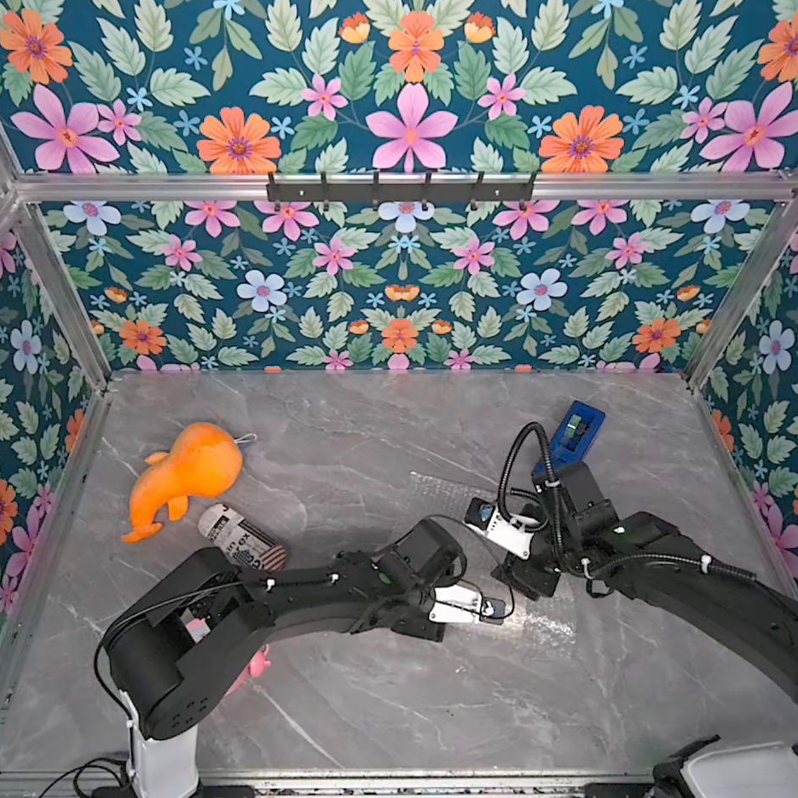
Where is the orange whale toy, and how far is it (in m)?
(205, 461), 1.005 m
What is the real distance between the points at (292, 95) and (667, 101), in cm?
52.0
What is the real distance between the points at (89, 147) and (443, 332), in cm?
65.9
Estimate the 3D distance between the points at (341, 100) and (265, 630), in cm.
72.3
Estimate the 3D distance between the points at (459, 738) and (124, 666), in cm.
50.1
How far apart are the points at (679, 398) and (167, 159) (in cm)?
99.6
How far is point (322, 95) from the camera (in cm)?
85.6
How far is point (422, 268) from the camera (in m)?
1.08
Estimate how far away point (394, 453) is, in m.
1.11
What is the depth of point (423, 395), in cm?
120.4
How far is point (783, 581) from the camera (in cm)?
100.5
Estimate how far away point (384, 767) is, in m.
0.81
